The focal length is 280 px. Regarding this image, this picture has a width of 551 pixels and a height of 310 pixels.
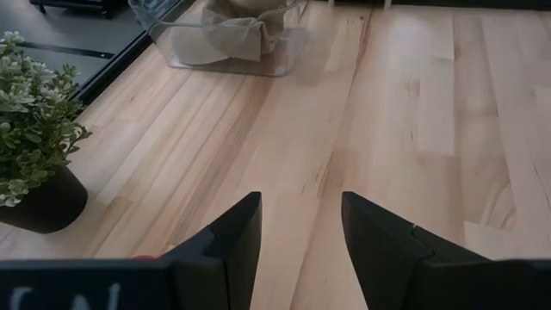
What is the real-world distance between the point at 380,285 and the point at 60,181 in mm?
326

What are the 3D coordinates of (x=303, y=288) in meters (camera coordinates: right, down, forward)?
(0.023, 0.116, 0.247)

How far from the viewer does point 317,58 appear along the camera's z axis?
456 mm

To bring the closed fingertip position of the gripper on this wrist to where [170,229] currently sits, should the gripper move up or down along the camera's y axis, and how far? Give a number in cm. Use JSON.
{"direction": "down", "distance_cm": 5.7}

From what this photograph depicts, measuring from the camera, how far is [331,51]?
18.28 inches

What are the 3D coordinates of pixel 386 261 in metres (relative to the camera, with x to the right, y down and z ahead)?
(0.028, 0.027, 0.071)

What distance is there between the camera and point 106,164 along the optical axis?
0.358 meters

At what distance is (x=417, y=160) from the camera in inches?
12.52

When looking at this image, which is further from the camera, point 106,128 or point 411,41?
point 411,41

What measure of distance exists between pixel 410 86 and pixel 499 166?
0.507 ft

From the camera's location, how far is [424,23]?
0.492 meters

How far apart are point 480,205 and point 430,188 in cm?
4.9

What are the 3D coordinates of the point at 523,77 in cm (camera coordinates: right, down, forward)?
(34.4, -11.3, 38.7)

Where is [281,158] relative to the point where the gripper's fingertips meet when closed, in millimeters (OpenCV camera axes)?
(-6, -18, 228)

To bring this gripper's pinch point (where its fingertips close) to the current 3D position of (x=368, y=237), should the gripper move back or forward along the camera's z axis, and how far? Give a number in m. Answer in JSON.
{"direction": "back", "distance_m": 0.028}

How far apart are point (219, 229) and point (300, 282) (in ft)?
0.663

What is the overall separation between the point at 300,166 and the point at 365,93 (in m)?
0.156

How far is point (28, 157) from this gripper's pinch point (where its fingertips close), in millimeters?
224

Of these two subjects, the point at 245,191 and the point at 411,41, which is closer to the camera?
the point at 245,191

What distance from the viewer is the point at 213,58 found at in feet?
1.483

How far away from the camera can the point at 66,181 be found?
29.3 cm

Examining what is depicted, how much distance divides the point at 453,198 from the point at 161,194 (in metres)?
0.318

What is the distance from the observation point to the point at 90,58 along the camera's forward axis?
2.210 metres

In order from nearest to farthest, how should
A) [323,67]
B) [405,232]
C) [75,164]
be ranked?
[405,232], [75,164], [323,67]

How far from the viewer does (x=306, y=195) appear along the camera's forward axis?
30.3cm

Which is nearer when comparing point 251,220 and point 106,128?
point 251,220

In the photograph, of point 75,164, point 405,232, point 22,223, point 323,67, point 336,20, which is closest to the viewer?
point 405,232
